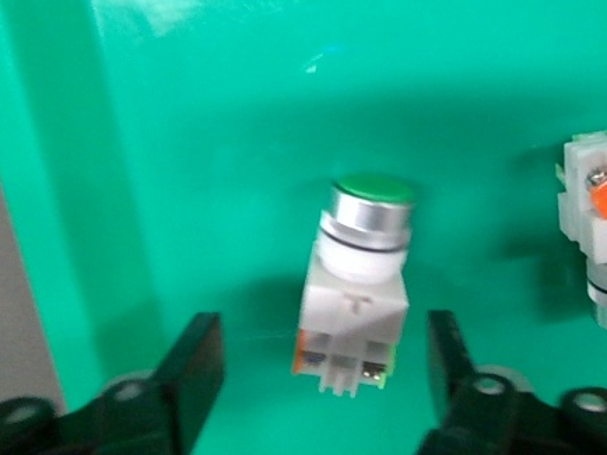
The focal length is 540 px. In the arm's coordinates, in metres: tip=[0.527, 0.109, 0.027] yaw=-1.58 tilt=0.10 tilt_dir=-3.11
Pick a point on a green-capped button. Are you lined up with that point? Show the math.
Green-capped button: at (355, 283)
Spot straight below the gripper: (325, 360)
Gap right in the picture: about 0.010 m
Gap up in the picture: about 0.025 m
Picture right, in the arm's axes = (cos(yaw), sin(yaw)) = (cos(-1.58), sin(-1.58)) = (-0.009, -1.000)
Picture up, in the arm's axes = (-sin(yaw), cos(yaw)) = (1.000, -0.009)
Move = gap right * picture right + gap up * picture up = 0.010 * (-0.009, -1.000) + 0.025 * (1.000, -0.009) = (0.025, -0.010) m
New position = tip + move = (0.527, 0.109) + (0.025, -0.010) = (0.552, 0.099) m
Distance to move = sqrt(0.025^2 + (-0.010)^2) = 0.027 m
Lined up (within 0.02 m)? 0.027 >= 0.02, so no
